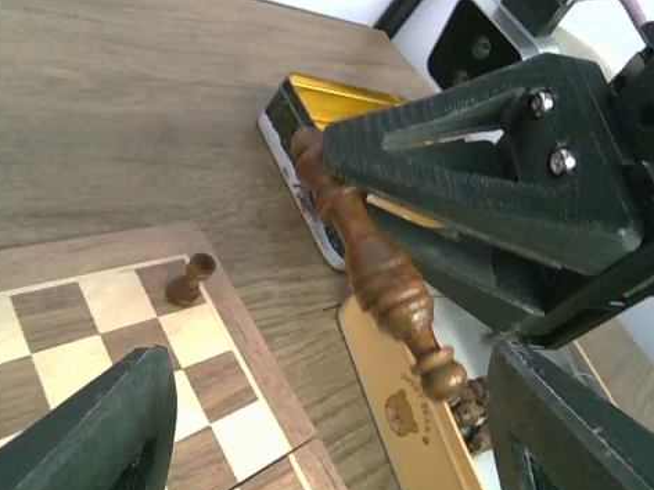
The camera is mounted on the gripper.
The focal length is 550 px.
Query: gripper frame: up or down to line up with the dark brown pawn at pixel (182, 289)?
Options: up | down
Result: down
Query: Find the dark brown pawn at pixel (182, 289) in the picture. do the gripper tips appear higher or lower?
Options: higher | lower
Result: lower
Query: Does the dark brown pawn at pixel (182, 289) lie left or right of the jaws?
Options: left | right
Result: left
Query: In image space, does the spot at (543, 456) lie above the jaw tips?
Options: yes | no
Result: no
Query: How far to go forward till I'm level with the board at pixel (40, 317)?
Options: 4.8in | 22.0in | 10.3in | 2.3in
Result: 4.8in
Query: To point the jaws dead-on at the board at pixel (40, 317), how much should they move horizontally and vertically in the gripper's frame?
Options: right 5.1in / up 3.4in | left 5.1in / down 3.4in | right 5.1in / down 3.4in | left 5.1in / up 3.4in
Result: left 5.1in / down 3.4in
